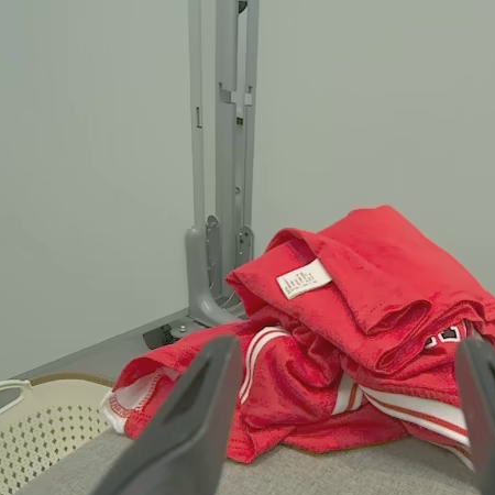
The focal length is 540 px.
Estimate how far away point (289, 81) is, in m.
0.943
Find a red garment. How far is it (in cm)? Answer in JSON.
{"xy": [354, 330], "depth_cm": 30.2}
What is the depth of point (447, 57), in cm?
78.9
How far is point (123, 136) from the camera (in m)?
0.858
